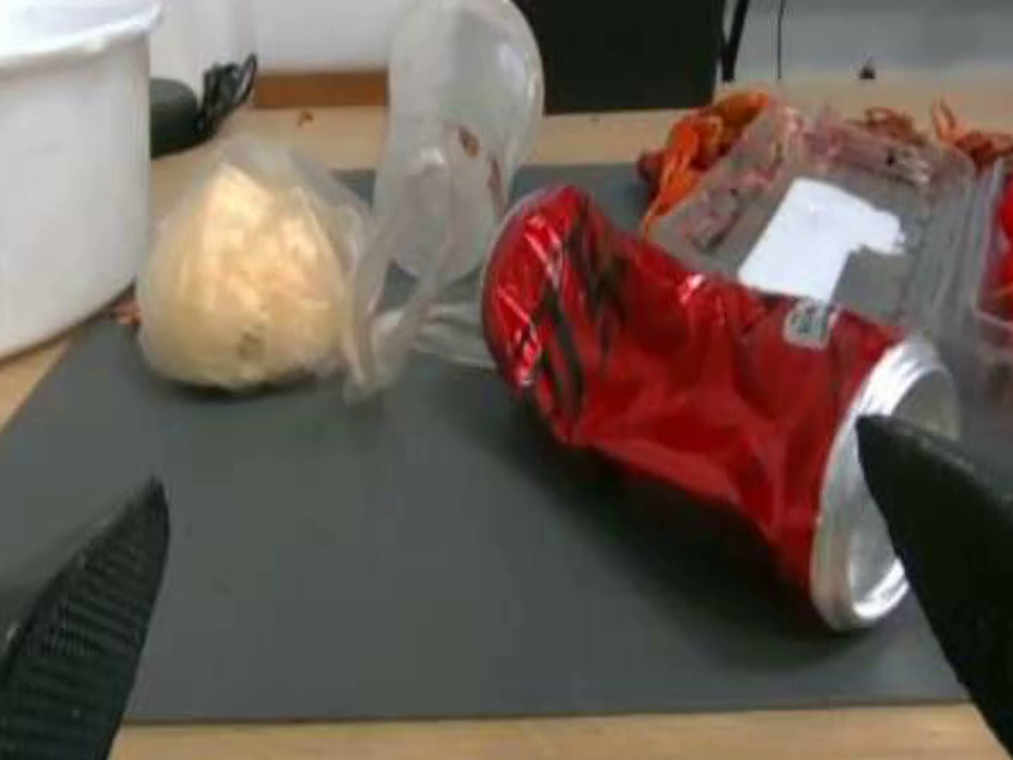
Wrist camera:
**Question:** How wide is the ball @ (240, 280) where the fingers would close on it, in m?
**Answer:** Around 0.08 metres, I'd say.

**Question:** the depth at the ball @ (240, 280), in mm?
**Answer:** About 300 millimetres from the camera.

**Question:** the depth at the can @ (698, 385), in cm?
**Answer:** About 23 centimetres from the camera.

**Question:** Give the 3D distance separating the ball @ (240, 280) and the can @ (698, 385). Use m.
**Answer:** Best guess: 0.16 metres.

